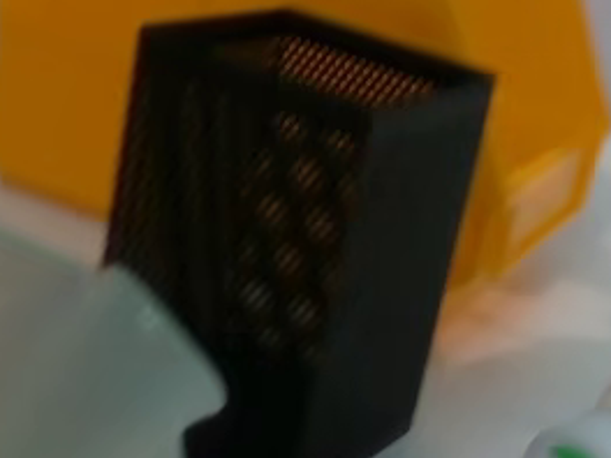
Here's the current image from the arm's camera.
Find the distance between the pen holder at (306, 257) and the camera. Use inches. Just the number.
13.5

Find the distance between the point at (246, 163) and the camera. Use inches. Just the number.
13.7

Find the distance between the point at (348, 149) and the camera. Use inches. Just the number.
13.0

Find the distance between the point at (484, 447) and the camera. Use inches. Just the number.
16.5

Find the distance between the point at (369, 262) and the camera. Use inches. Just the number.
13.9

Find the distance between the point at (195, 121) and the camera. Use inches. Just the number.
13.9

